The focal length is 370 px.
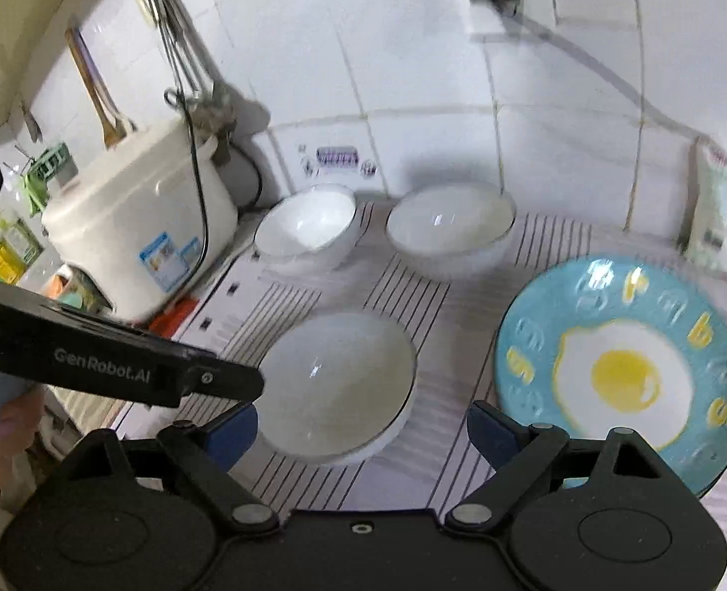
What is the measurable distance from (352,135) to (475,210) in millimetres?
182

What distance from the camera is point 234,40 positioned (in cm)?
36.9

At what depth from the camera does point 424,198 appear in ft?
1.18

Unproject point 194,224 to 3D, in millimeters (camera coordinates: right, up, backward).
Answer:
(-214, 93, -433)

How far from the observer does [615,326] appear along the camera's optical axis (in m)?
0.23

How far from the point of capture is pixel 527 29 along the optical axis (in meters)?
0.24

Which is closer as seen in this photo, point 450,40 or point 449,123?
point 450,40

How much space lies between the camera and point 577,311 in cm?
25.1

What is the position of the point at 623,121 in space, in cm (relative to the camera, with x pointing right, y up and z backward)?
(24.1, 16.8, -25.6)

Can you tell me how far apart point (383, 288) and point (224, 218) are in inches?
10.47

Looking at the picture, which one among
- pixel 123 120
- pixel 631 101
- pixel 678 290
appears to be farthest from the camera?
pixel 123 120

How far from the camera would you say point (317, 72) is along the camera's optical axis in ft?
1.22

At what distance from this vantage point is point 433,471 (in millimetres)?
227

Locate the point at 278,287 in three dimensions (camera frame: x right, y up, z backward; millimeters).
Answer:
(-95, 9, -412)

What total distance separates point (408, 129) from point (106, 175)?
1.131ft

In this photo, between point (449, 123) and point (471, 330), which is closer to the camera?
point (471, 330)

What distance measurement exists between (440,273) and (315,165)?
274 mm

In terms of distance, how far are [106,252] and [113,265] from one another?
20 millimetres

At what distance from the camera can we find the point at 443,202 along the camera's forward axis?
358 mm

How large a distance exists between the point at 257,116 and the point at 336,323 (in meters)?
0.35

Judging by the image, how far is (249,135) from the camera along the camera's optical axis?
1.604 ft

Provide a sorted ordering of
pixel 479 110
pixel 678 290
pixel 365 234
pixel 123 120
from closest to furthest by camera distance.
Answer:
pixel 678 290, pixel 479 110, pixel 365 234, pixel 123 120

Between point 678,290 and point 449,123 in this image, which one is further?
point 449,123
